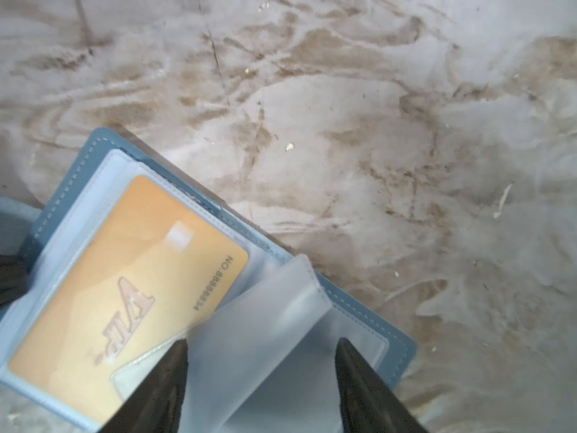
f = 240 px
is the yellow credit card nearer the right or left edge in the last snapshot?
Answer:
left
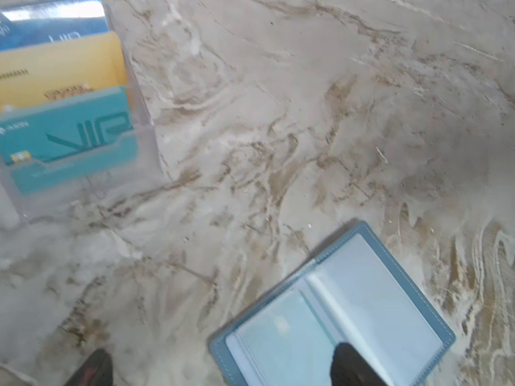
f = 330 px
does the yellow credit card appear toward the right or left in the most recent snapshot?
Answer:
left
